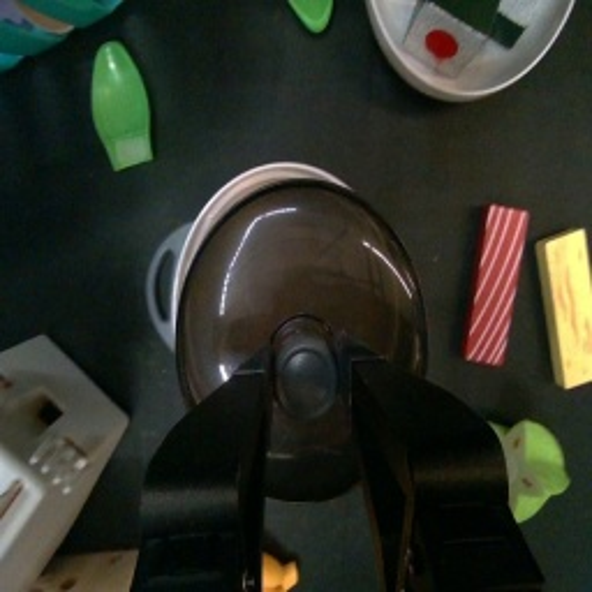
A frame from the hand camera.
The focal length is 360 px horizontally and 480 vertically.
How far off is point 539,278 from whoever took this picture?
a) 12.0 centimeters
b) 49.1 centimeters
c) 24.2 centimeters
c) 24.2 centimeters
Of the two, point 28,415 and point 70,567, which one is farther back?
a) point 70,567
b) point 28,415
a) point 70,567
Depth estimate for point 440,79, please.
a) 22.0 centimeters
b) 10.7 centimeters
a) 22.0 centimeters
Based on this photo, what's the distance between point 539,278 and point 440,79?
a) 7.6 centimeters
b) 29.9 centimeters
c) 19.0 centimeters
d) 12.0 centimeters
d) 12.0 centimeters
